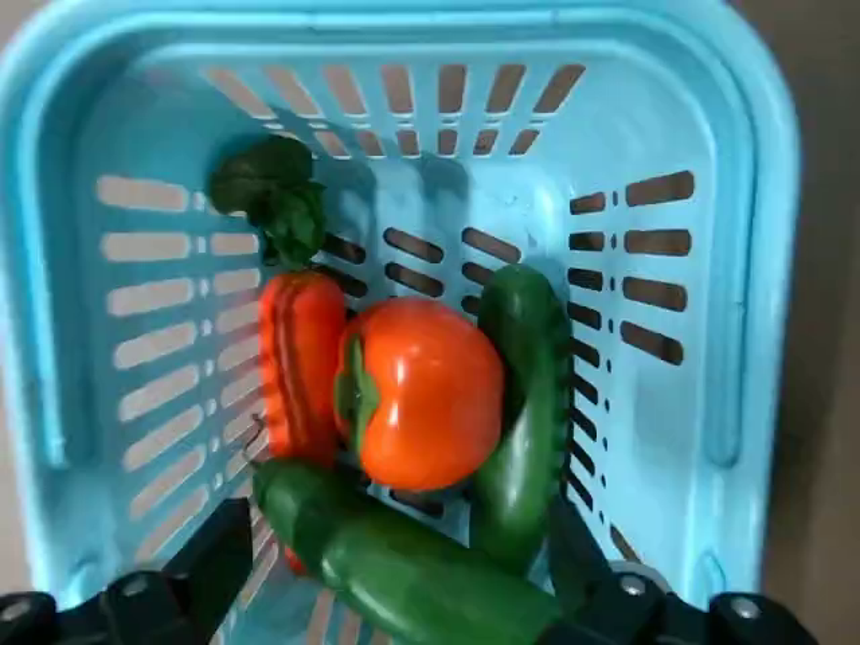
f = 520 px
Q1. How much does the wrist need to advance for the fingertips to be even with the basket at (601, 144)? Measure in centimetres. Round it. Just the number.
A1. 6

Q2. Report the dark green cucumber at (434, 591)'s offset above or below the gripper's aim line in the tool frame. Measure in centimetres. Round it.
A2. 7 down

Q3. For alignment with the tomato at (419, 372), how should the TCP move across and up or down in its own frame? Measure in centimetres. Round it.
A3. 0 right, 3 up

Q4. The basket: lateral and vertical shift needed to align the TCP? Measure in centimetres. Round it.
A4. 7 right, 12 up

